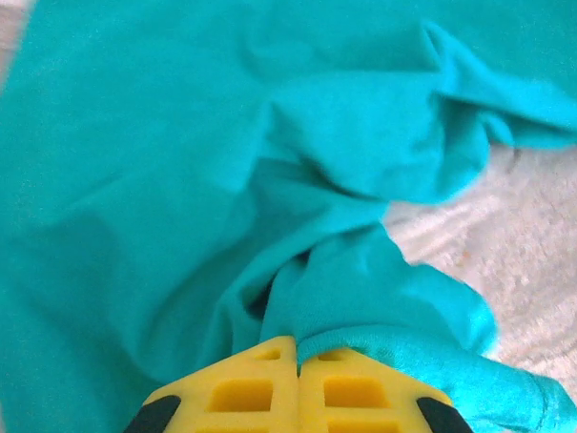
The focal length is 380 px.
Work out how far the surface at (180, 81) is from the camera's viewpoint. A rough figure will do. 0.22m.
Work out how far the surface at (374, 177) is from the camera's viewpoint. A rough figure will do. 0.20m.
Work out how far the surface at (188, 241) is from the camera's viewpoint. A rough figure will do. 0.19m.
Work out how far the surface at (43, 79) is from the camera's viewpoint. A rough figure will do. 0.21m.
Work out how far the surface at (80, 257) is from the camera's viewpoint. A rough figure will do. 0.18m.
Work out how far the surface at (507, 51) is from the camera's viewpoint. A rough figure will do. 0.25m.
